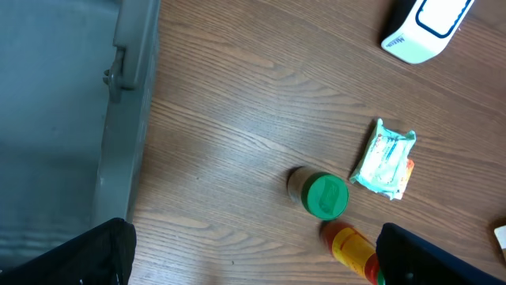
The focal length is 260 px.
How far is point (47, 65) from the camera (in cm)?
35.4
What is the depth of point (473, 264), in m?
0.539
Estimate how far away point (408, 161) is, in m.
0.460
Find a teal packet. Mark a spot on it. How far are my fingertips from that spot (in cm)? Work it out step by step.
Where the fingertips would meet: pixel (251, 234), depth ≈ 9.5 cm
Teal packet: pixel (382, 173), depth ≈ 44.2 cm
Ahead = object depth − fingertip depth = 44.2 − 9.5 = 34.7 cm
Right of the fingertips ≈ 22.3 cm
Down from the fingertips ≈ 1.9 cm
Total distance = √(ahead² + right² + down²) = √(34.7² + 22.3² + 1.9²) = 41.3 cm
